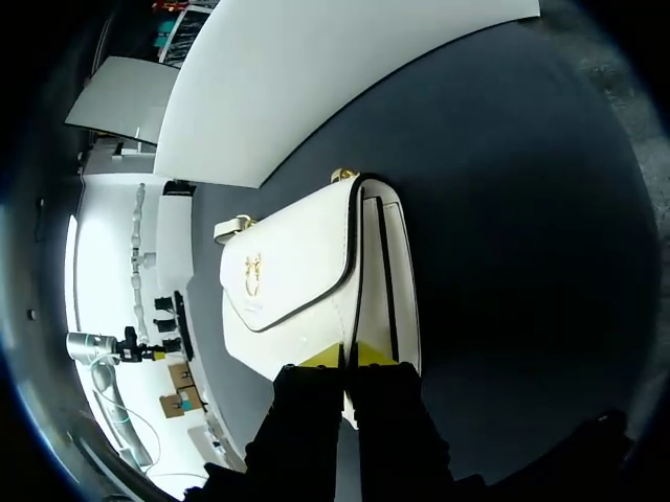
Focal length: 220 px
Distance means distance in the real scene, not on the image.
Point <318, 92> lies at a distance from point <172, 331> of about 94.5 inches.
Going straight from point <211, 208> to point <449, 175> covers 20.5 inches.
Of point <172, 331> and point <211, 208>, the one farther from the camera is point <172, 331>.
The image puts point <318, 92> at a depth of 5.9 inches.
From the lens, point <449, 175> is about 4.6 inches away.
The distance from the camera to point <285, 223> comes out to 6.0 inches.
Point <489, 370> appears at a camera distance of 4.0 inches.
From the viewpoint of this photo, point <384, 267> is 5.0 inches away.
